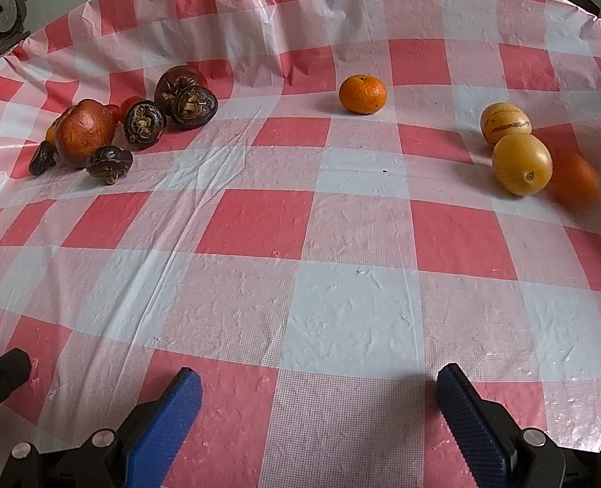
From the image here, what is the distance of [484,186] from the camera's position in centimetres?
19.5

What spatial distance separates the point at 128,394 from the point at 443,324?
13.8 cm

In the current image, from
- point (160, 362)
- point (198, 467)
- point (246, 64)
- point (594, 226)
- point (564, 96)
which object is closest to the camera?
point (198, 467)

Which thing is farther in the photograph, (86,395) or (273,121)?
(273,121)

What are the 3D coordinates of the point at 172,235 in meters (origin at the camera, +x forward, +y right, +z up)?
(0.177, -0.073, 0.006)

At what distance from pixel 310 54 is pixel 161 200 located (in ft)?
0.684

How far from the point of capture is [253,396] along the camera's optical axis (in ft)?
0.366

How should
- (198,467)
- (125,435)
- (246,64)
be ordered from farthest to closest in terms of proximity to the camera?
(246,64)
(198,467)
(125,435)

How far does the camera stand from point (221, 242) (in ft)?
0.556

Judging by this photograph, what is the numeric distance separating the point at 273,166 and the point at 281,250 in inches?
3.14

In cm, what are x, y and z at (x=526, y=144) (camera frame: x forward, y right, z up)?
(16.6, 14.2, 6.9)

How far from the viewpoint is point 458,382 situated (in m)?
0.089

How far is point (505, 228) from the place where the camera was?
0.545 ft

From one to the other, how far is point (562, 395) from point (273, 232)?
163 mm

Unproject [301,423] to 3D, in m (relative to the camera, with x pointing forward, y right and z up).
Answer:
(0.104, 0.000, -0.063)

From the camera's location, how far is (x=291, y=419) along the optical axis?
0.105m

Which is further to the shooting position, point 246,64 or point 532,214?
point 246,64

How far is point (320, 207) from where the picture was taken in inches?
7.22

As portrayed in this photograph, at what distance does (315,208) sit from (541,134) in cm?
21.0

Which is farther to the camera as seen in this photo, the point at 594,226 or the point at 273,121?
the point at 273,121

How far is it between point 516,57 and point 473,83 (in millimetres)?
59

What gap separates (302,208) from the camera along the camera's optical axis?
183 mm

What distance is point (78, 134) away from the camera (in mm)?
229
